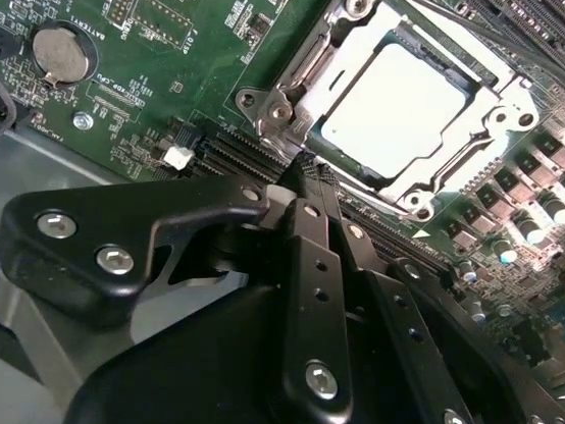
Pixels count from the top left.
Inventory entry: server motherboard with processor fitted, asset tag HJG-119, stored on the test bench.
Q: Next: depth of the grey metal cpu cover near column 485, row 125 minus depth of point column 163, row 337. In centimetres, please.
A: Depth difference is 8.7 cm.
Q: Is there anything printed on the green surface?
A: Yes, it has small white lettering and outlines printed on it.
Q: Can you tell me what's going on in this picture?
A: A black robotic gripper is held over a green computer circuit board with a bright square processor in its socket.
Q: Where along the depth axis is the pale square cpu near column 404, row 104, counting from the camera, in centimetres?
A: About 14.7 cm.
Q: Okay, point column 480, row 323 versus the shiny lever bar near column 307, row 59: which one's closer to the camera?
A: The shiny lever bar near column 307, row 59 is the nearer one.
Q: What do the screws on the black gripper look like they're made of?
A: Shiny, silvery metal
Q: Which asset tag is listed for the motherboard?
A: The motherboard's asset tag is HJG-119.
